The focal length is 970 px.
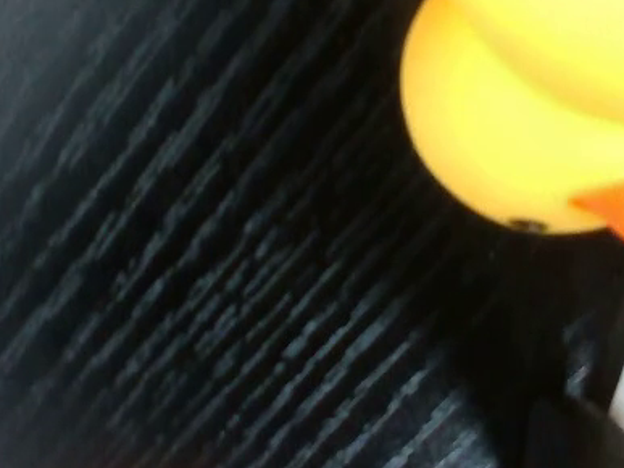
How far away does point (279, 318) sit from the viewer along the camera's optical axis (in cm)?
12.5

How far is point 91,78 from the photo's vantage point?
118 millimetres

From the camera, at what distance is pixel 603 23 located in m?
0.062

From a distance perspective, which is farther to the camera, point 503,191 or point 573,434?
point 573,434

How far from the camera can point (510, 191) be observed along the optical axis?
8.1 centimetres

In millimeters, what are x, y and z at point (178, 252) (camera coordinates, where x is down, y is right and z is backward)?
(2, -17, -123)

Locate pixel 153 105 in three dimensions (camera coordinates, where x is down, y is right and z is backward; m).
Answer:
(-0.016, -0.019, -0.117)

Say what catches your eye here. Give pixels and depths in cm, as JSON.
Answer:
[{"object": "duck", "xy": [587, 7], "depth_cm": 6.2}]

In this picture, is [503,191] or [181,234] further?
[181,234]

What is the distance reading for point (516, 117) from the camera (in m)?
0.077

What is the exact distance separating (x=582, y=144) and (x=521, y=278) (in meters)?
0.046

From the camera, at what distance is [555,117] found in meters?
0.075

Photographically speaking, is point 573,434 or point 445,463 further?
point 445,463

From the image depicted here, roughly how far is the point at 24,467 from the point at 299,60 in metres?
0.069

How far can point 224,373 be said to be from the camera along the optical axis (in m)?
0.128

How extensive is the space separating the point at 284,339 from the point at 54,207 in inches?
1.33

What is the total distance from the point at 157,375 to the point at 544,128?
0.233 feet

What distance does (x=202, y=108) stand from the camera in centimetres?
11.7
